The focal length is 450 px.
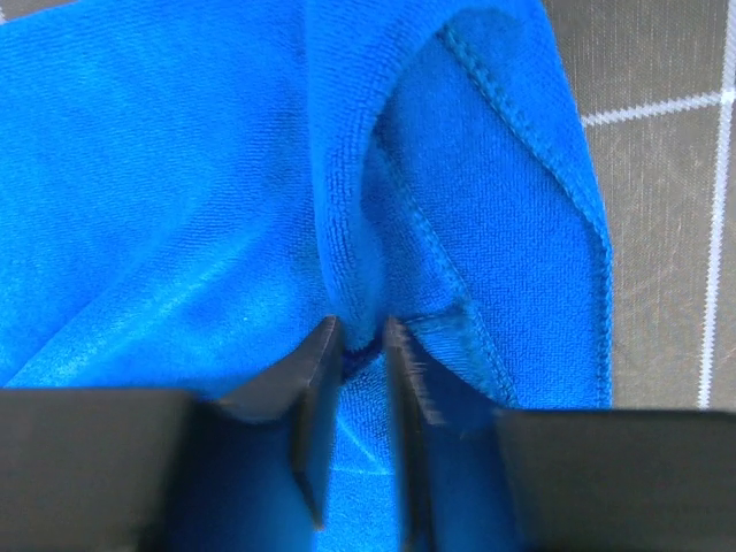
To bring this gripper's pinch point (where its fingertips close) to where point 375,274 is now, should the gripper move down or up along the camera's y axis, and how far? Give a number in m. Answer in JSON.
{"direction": "up", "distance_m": 0.018}

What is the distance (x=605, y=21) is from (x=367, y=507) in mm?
186

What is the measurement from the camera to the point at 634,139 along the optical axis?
0.424 ft

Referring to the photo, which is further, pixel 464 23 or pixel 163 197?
pixel 163 197

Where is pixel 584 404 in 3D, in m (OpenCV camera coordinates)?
(0.075, 0.045, 0.155)

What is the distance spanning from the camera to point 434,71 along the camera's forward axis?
127 millimetres

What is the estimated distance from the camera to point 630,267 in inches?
5.60

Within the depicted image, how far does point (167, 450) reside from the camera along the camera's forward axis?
31 millimetres

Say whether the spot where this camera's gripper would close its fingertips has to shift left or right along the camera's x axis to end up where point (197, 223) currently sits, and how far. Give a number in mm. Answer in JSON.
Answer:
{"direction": "left", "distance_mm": 56}

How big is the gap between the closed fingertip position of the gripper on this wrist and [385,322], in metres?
0.010

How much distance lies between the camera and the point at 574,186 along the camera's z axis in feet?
0.427

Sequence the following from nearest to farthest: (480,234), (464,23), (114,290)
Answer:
(464,23), (480,234), (114,290)

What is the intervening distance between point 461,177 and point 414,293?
0.040m

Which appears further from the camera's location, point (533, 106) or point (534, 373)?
point (534, 373)

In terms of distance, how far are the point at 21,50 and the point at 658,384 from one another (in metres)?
0.238

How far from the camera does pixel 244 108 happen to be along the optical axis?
0.139 meters

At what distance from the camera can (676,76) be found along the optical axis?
0.122 metres

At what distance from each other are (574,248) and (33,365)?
0.198 meters

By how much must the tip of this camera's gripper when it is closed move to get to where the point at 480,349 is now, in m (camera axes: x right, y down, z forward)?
(0.040, 0.007, 0.002)

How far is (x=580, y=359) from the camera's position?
0.494ft

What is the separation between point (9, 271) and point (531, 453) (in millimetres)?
211

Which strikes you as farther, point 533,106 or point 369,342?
point 369,342

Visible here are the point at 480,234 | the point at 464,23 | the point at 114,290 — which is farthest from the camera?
the point at 114,290

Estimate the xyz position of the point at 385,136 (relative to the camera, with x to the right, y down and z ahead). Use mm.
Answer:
(5, -41, 134)

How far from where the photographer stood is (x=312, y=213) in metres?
0.147

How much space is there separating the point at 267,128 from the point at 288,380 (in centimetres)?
8.5

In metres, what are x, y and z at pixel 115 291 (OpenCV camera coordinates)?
(-0.092, 0.006, 0.162)
